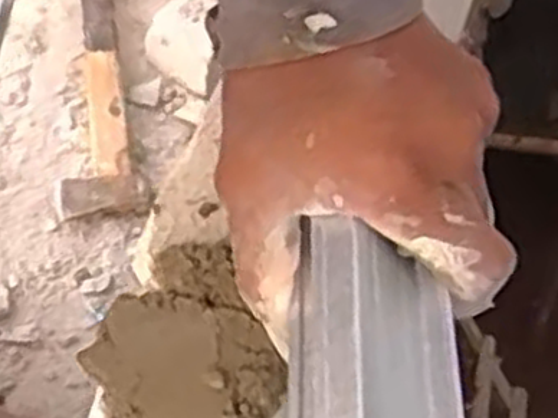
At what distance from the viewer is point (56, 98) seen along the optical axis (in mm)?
1064

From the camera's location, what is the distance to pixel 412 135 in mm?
299

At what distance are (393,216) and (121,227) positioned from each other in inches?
27.09

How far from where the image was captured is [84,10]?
1.124 meters

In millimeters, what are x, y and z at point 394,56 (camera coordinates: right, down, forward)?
(35, -46, 311)

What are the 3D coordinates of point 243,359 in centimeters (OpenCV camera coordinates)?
(-1.3, 5.7, 39.2)

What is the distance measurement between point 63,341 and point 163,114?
0.858ft

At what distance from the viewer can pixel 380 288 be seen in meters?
0.301

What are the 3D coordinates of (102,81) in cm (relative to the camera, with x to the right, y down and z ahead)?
(-18.0, -13.1, 104.8)

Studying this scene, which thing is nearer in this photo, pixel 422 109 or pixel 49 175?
pixel 422 109

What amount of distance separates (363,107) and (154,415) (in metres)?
0.149

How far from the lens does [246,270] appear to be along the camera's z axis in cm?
32.8

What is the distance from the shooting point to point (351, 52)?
0.308m

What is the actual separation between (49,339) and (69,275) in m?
0.066

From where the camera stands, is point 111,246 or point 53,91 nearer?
point 111,246

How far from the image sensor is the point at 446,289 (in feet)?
1.004

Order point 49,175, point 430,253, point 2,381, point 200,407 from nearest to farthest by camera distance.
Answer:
1. point 430,253
2. point 200,407
3. point 2,381
4. point 49,175

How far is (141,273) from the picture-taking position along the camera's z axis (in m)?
0.936

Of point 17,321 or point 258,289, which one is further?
point 17,321

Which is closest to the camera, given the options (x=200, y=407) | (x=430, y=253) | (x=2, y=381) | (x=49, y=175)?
(x=430, y=253)

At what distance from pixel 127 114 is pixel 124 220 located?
13.6 centimetres

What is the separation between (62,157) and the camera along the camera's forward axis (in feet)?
3.347
